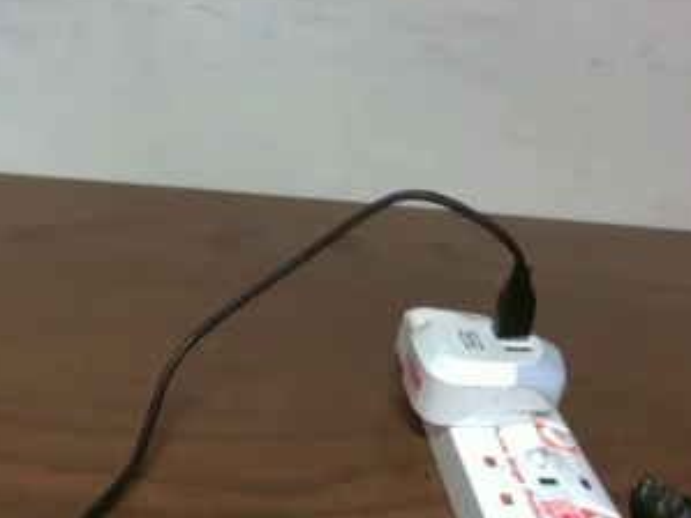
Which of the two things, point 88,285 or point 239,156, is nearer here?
point 88,285

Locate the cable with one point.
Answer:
(160, 387)

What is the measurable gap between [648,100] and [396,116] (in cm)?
19.9

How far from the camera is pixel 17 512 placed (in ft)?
0.978

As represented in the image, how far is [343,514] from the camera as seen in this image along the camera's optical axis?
33.1cm

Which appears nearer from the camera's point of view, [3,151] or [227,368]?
[227,368]

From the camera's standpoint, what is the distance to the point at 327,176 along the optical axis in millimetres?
631

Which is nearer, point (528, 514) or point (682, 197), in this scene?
point (528, 514)

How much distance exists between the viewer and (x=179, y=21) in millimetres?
557

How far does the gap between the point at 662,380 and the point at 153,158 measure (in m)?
0.397

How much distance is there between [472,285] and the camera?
54.4 cm

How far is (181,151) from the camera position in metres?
0.603

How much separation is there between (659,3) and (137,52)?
0.391 metres

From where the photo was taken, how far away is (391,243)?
1.925ft

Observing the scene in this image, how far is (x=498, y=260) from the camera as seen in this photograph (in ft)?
1.928

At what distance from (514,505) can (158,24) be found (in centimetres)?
42.1

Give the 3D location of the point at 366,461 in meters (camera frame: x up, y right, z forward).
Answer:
(-0.099, 0.009, 0.365)

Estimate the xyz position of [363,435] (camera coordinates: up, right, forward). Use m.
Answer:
(-0.090, 0.008, 0.383)

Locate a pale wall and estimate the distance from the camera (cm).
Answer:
(197, 31), 56.3 cm
